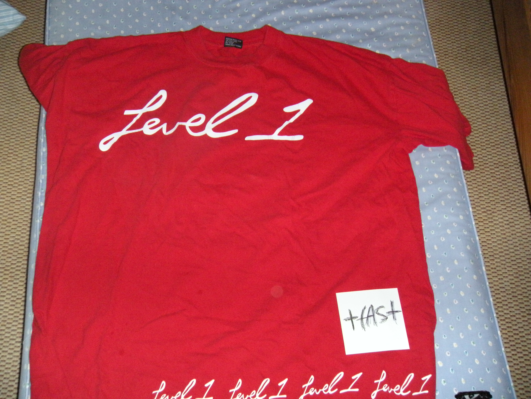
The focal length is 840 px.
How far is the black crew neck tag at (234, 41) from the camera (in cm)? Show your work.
Endpoints: (224, 41), (242, 43)
Real size ~ 3.2 cm
Apparent size = sqrt((242 - 224)**2 + (43 - 41)**2) = 18 px
Depth = focal length * real size / apparent size = 840 * 3.2 / 18 = 149.3 cm
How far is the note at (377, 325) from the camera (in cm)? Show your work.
Endpoints: (340, 324), (403, 318)
Real size ~ 9.2 cm
Apparent size = sqrt((403 - 340)**2 + (324 - 318)**2) = 63 px
Depth = focal length * real size / apparent size = 840 * 9.2 / 63 = 122.7 cm
